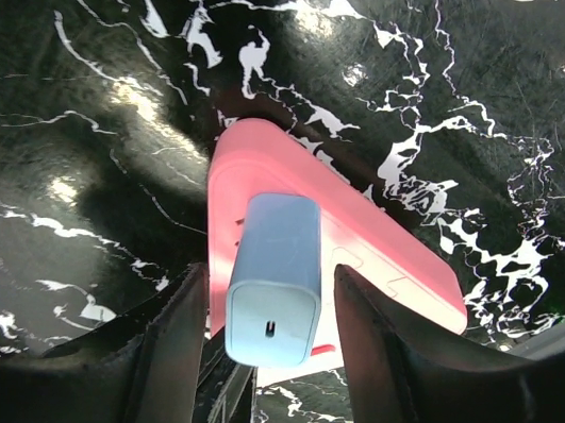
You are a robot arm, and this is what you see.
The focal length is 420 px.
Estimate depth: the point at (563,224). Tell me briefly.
The point at (563,224) sits about 9.0 in away.
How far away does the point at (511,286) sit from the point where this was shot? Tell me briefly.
About 10.2 in from the camera.
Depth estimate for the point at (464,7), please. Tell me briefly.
Maybe 5.9 in.
